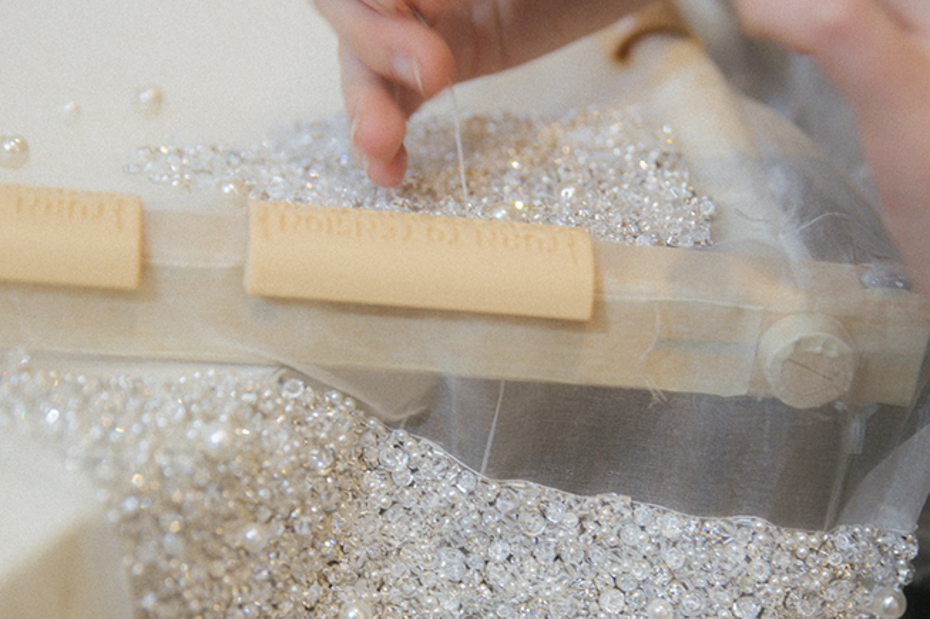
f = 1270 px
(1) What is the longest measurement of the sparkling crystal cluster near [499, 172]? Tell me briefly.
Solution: The span of the sparkling crystal cluster near [499, 172] along its longest direction is 14.0 cm.
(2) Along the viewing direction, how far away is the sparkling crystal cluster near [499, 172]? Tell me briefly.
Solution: From the lens, the sparkling crystal cluster near [499, 172] is about 31.0 cm away.
